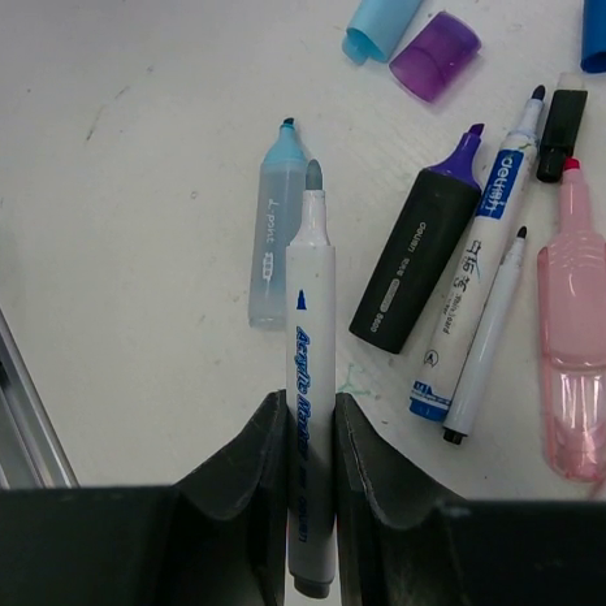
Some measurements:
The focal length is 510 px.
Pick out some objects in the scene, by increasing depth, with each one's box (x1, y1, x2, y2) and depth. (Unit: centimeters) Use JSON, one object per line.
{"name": "white blue marker", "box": [286, 160, 337, 598], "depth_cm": 12.0}
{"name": "black marker cap", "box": [294, 576, 330, 599], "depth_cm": 12.6}
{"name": "black marker cap", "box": [537, 74, 588, 183], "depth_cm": 19.0}
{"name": "thin white marker", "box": [443, 226, 527, 445], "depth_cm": 19.4}
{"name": "white blue marker", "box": [410, 86, 545, 421], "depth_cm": 19.4}
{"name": "blue marker cap", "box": [410, 398, 447, 423], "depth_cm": 19.4}
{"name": "purple marker cap", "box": [428, 124, 484, 190], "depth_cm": 20.3}
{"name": "purple marker cap", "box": [390, 12, 481, 103], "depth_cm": 21.3}
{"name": "light blue marker cap", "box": [342, 0, 421, 65], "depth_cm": 22.3}
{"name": "light blue highlighter", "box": [248, 118, 307, 330], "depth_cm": 23.5}
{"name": "blue marker cap", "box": [263, 118, 306, 165], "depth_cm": 23.9}

